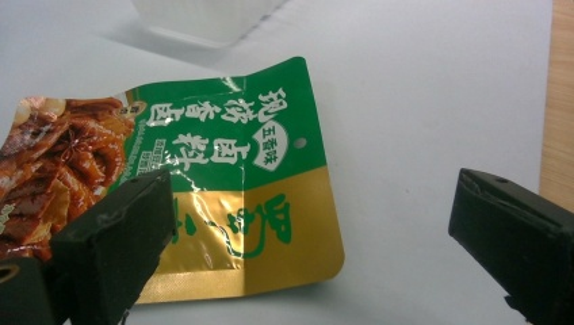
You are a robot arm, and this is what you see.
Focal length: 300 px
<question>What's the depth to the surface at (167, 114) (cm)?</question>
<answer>21.4 cm</answer>
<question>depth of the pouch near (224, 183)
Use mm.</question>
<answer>180 mm</answer>
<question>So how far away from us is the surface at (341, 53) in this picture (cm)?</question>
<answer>28.0 cm</answer>
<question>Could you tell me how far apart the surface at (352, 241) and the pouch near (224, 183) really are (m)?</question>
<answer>0.083 m</answer>
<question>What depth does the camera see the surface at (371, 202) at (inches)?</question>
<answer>7.1 in</answer>
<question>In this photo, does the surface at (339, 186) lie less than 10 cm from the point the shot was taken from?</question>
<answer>no</answer>
